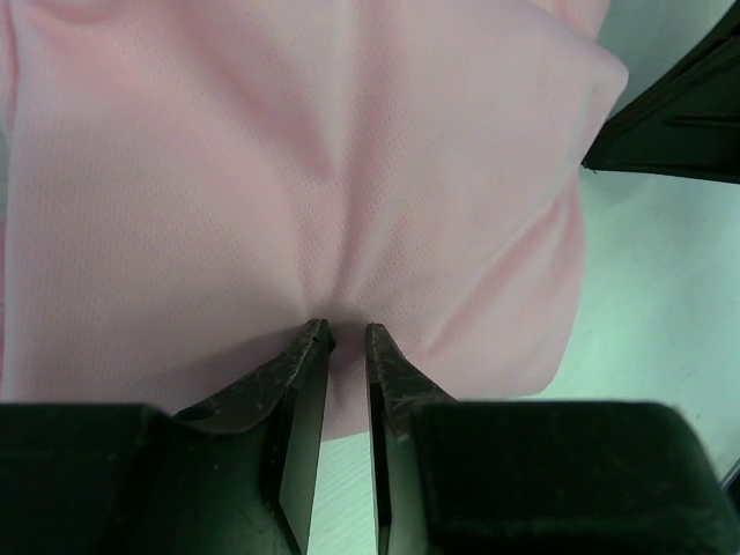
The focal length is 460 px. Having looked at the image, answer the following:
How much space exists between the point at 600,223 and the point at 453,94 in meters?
0.136

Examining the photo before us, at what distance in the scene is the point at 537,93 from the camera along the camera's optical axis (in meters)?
0.178

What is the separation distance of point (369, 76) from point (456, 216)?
58mm

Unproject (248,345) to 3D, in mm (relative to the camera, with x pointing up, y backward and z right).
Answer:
(-20, -142, -35)

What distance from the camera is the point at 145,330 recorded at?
0.409ft

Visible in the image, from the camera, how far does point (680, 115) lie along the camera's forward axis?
19.7 cm

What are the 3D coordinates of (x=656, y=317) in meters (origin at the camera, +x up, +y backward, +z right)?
(-0.024, -0.300, 0.197)

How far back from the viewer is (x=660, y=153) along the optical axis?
0.206 metres

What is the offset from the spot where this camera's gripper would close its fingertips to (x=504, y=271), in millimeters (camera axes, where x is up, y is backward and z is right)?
(21, -42, 66)

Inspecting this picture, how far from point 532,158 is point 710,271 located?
0.807 ft

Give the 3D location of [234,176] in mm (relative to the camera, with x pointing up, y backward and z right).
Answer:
(30, -128, -36)

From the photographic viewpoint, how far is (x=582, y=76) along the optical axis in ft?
0.606

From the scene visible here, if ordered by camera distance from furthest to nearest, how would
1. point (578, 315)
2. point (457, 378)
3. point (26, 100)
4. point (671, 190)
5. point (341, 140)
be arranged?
point (671, 190) → point (578, 315) → point (457, 378) → point (341, 140) → point (26, 100)

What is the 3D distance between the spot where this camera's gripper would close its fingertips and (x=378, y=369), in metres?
0.049

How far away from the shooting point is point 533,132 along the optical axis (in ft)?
0.596

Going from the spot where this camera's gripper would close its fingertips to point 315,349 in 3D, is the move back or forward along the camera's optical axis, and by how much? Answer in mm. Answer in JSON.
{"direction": "back", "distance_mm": 30}

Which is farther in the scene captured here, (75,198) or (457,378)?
(457,378)

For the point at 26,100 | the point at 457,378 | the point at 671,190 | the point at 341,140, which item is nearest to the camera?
the point at 26,100

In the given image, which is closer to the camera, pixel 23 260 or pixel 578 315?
pixel 23 260

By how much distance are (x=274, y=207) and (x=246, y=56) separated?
42 mm

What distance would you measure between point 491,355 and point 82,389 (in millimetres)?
152

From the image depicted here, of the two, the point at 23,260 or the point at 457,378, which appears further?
the point at 457,378

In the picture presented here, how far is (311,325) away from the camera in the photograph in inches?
5.61

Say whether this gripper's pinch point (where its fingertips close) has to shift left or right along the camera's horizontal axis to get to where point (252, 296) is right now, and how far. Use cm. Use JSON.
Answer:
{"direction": "left", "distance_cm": 2.8}

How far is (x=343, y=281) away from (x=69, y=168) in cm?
8.3

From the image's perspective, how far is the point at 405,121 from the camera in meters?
0.151

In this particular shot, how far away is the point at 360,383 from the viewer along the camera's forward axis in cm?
9.3
